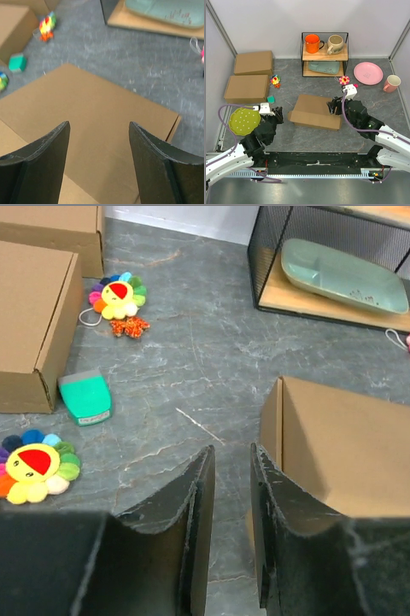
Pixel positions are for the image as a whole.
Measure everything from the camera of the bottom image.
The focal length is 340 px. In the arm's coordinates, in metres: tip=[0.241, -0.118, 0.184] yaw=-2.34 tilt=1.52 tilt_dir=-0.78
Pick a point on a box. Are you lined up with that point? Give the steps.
Box: pixel (385, 454)
Going straight down, the gripper lands at: (183, 552)
Gap right in the image ≈ 0.135 m
Gap up in the image ≈ 0.052 m
Image right, in the arm's axes = (cos(yaw), sin(yaw)) = (cos(-2.34), sin(-2.34)) = (-0.696, -0.718)
Image up, in the arm's axes = (-sin(yaw), cos(yaw)) = (0.718, -0.696)
Move = gap right × image right + gap up × image up = 0.135 × (-0.696, -0.718) + 0.052 × (0.718, -0.696) = (-0.057, -0.133) m
Target = tip + move = (0.241, -0.118) + (-0.057, -0.133) = (0.184, -0.251) m
Distance to move = √((-0.057)² + (-0.133)²) = 0.145 m
Lined up (within 0.02 m)? 0.145 ≥ 0.02, so no
